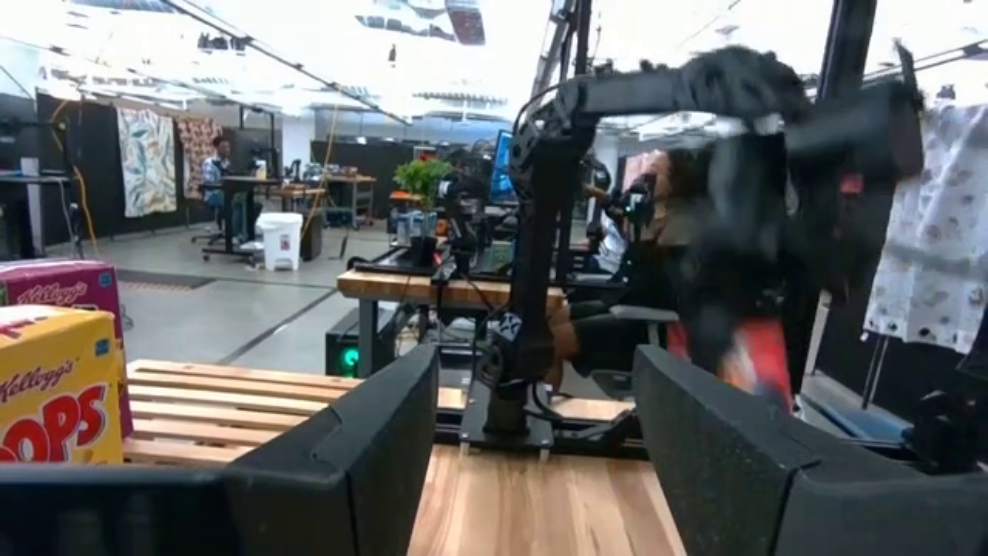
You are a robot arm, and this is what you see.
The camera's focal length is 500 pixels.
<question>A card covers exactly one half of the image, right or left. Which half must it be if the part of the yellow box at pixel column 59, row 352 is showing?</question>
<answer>Right.</answer>
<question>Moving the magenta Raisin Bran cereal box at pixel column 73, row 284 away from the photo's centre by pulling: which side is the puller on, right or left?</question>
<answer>Left.</answer>
